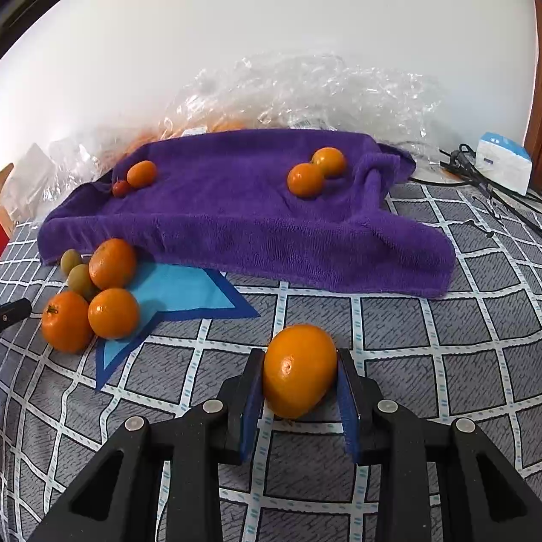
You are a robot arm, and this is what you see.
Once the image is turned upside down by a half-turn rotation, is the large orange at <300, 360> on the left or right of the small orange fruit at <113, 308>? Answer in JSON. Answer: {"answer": "left"}
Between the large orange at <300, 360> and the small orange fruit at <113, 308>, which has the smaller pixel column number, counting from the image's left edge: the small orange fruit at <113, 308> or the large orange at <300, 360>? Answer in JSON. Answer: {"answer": "the small orange fruit"}
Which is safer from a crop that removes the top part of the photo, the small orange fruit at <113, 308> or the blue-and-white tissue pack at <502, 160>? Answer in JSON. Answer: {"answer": "the small orange fruit"}
